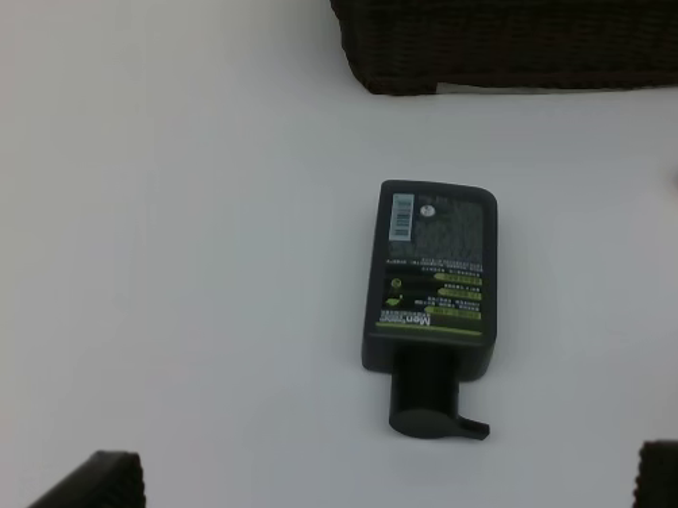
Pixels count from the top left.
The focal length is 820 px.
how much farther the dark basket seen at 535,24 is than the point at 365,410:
7.5 cm.
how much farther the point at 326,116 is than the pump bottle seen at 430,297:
12.1 cm.
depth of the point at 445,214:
42.9 cm.
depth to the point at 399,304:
39.4 cm.
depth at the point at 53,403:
40.0 cm.
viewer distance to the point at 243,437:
38.9 cm.
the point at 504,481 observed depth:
37.7 cm.
